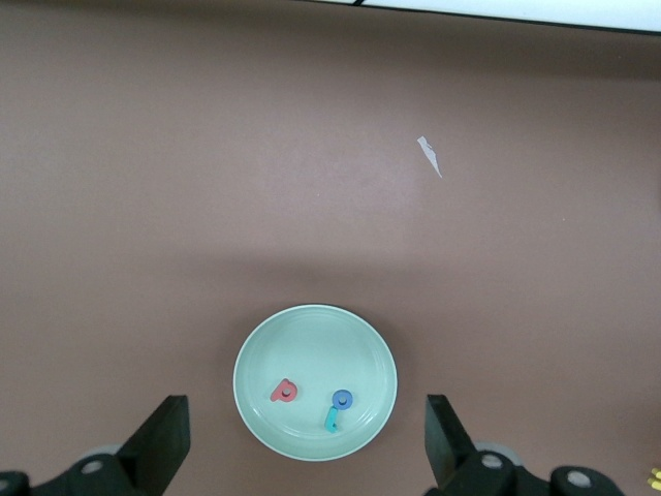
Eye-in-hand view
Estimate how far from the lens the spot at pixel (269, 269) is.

493 mm.

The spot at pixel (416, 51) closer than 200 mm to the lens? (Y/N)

N.

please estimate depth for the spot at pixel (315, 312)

491 mm.

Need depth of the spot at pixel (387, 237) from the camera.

490 mm.

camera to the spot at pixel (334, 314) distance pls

491 mm.

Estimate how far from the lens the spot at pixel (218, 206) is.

485 mm.

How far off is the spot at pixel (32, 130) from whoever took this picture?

475 mm.

